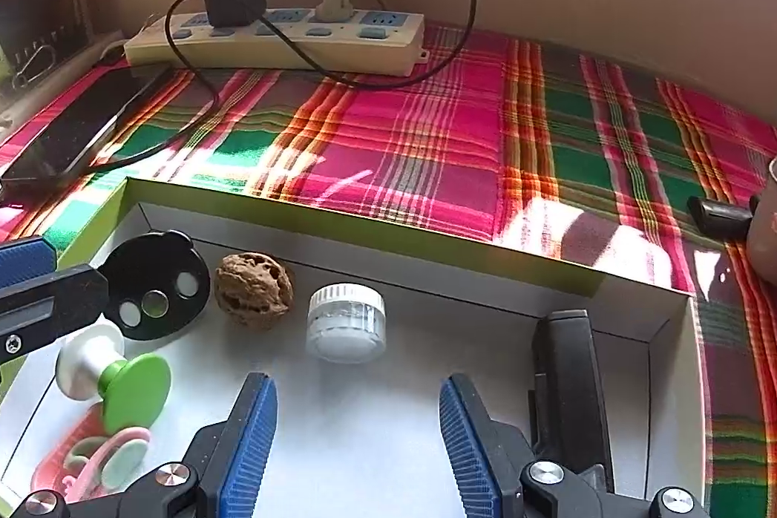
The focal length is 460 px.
Using top-left origin pixel coordinates, which of the power strip at (379,43) or the walnut at (255,287) has the minimum vertical coordinate?
Answer:
the power strip
A tight bounding box around the walnut at (255,287) must grow to also include the power strip at (379,43). Which side edge has to be pushed outward, the right or left one?
Answer:
right
Passing an item from the spot of the walnut at (255,287) to the spot of the power strip at (379,43), which image direction does it move: right or left?
Answer:
right
